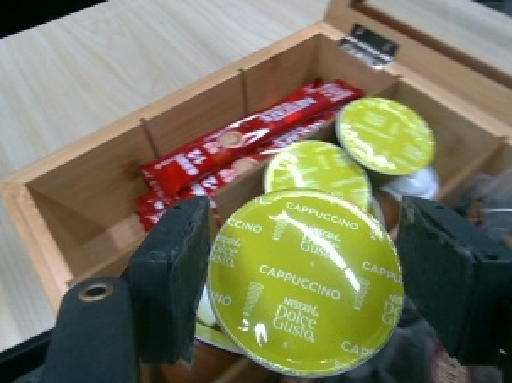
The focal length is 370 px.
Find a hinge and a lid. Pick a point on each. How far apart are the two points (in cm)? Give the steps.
Hinge: pixel (365, 44), depth ≈ 24.5 cm
Lid: pixel (305, 287), depth ≈ 8.0 cm
Offset across the image ≈ 13.4 cm
Depth offset = 24.5 − 8.0 = 16.5 cm
Distance = √(offset across the image² + depth offset²) = √(13.4² + 16.5²) = 21.3 cm
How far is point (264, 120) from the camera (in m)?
0.227
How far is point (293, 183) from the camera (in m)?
0.179
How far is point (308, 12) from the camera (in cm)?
41.2
